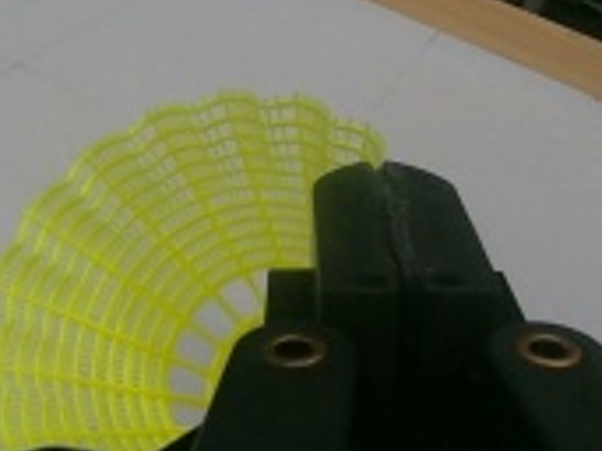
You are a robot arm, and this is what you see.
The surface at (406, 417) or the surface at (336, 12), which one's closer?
The surface at (406, 417) is nearer the lens.

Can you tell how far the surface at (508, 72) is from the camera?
Somewhere near 344 millimetres.

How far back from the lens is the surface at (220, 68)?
The depth is 306 millimetres.

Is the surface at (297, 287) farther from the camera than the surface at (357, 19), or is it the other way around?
The surface at (357, 19) lies farther out.

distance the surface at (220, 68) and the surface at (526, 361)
Straight line: 253 millimetres.

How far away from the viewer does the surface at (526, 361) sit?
71 millimetres or so.

